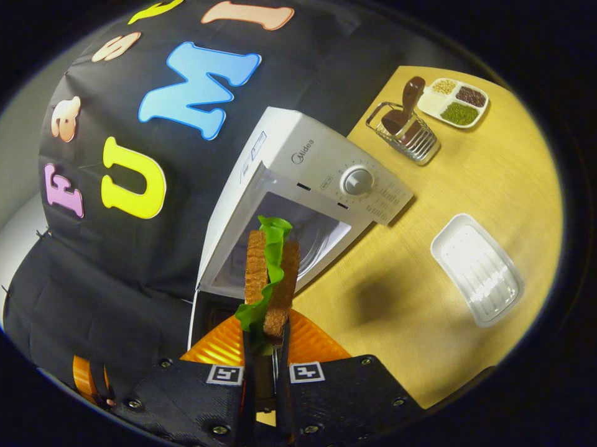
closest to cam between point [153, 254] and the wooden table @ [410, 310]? the wooden table @ [410, 310]
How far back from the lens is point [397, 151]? 13.8 inches
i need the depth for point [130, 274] 27.5 inches
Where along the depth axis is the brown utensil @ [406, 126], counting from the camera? 9.0 inches
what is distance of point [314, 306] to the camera 16.2 inches
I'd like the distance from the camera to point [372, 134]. 16.9 inches
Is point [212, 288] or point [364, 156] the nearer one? point [364, 156]
